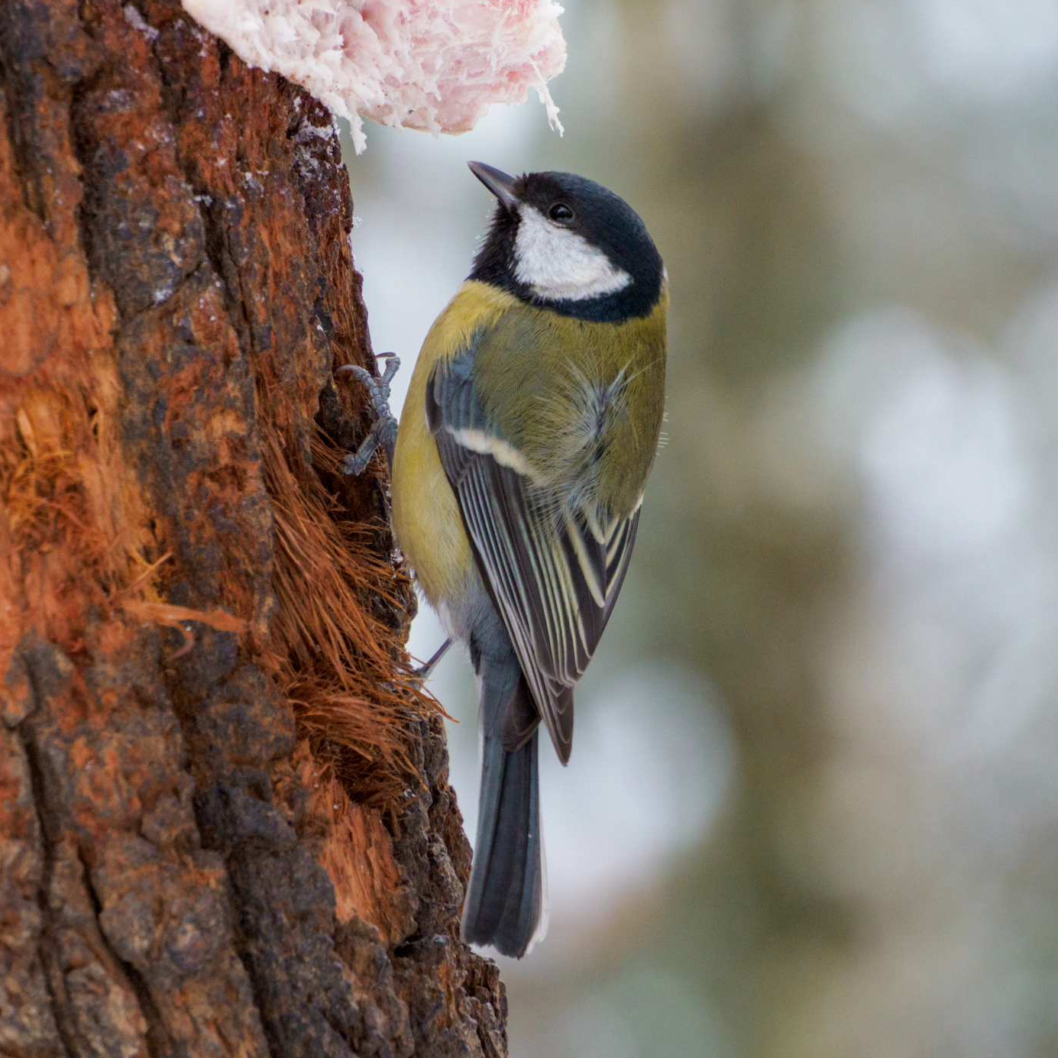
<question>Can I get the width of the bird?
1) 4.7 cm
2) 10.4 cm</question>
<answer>1) 4.7 cm</answer>
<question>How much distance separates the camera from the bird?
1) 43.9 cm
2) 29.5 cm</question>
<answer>2) 29.5 cm</answer>
